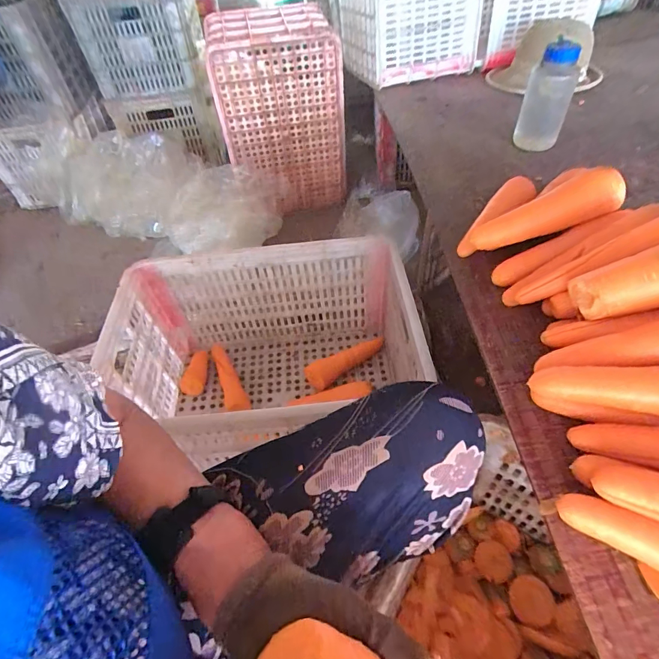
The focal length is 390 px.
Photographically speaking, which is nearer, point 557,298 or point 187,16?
point 557,298

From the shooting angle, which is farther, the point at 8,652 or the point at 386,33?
the point at 386,33

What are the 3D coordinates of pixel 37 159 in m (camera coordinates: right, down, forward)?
(-0.920, -0.535, 1.230)

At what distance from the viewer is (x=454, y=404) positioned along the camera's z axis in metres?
0.35

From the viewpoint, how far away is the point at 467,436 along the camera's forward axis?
1.128 ft

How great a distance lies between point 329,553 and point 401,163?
45.27 inches

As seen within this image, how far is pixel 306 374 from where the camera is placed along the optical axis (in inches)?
34.00

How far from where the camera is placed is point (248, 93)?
39.42 inches

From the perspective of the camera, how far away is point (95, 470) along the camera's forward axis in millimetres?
282

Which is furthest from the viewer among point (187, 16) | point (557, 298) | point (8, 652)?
point (187, 16)

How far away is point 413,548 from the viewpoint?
1.157 feet

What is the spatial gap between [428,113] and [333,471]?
1.01 metres

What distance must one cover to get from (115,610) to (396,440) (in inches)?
8.74

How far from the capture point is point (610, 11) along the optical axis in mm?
1178

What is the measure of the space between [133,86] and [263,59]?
1.910ft

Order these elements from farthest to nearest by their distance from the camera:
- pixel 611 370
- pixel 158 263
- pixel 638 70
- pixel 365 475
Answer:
1. pixel 638 70
2. pixel 158 263
3. pixel 611 370
4. pixel 365 475

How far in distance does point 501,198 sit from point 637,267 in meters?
0.26

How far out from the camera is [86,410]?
0.921ft

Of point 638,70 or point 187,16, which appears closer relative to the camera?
point 638,70

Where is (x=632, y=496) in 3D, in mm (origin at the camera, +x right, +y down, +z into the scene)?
(254, 140, 332)

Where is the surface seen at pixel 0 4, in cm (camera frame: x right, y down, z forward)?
(-85.4, -84.3, 100.1)

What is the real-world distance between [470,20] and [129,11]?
106.9cm

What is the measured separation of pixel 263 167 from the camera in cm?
116.4
